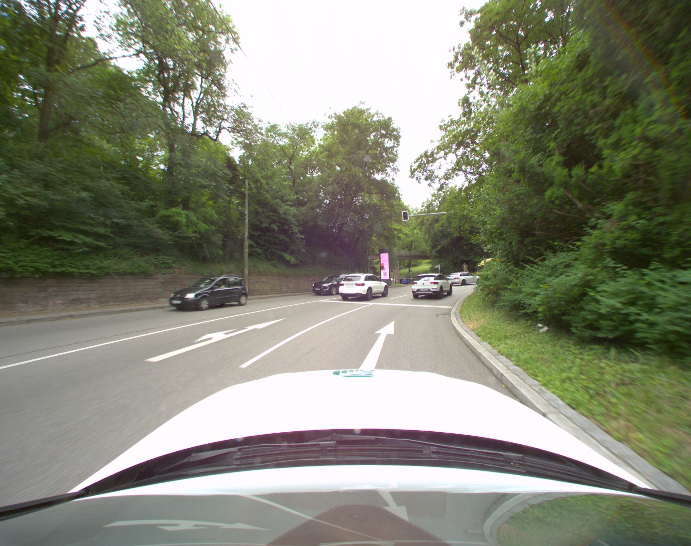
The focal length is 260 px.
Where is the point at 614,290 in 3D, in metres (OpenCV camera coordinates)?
(3.38, 0.24, 3.31)

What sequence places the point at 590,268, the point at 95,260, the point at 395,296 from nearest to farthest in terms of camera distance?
the point at 590,268 < the point at 95,260 < the point at 395,296

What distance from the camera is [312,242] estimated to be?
106 ft

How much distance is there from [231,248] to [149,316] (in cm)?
1125

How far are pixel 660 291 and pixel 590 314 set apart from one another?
87cm

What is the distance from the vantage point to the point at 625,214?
343 centimetres

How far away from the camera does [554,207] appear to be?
15.1 feet

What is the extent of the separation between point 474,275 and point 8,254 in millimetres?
17315

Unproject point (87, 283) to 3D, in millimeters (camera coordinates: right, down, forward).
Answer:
(-12100, 555, 11897)

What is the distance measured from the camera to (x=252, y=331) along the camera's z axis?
270 inches

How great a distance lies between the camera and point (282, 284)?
23642mm

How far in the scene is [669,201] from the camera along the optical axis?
352 centimetres

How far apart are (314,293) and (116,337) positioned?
16.5 m

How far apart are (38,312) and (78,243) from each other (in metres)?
3.98

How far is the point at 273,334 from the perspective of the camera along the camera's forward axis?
21.4 ft

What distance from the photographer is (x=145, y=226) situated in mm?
15631

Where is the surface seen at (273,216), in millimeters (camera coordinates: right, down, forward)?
(-6736, -4731, 22656)

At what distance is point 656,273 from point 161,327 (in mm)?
9761

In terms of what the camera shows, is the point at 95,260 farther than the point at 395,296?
No

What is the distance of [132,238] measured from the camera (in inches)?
576

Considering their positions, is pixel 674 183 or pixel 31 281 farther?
pixel 31 281

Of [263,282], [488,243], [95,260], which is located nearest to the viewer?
[488,243]
